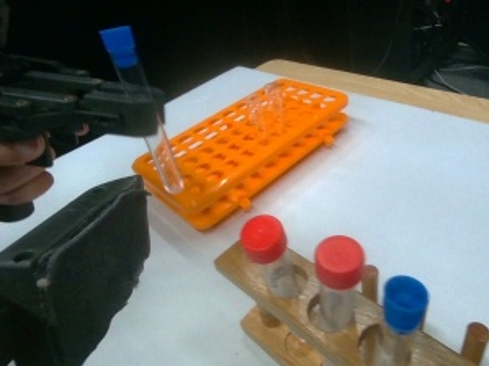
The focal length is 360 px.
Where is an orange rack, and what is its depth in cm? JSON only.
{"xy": [233, 157], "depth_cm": 36.7}
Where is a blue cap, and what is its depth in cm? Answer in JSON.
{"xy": [406, 296], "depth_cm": 13.4}
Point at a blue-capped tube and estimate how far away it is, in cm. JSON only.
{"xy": [116, 36], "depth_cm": 19.7}
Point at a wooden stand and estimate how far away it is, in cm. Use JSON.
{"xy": [264, 324], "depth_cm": 25.0}
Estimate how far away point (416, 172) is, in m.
0.375
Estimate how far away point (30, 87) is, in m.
0.224
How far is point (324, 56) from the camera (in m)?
1.700
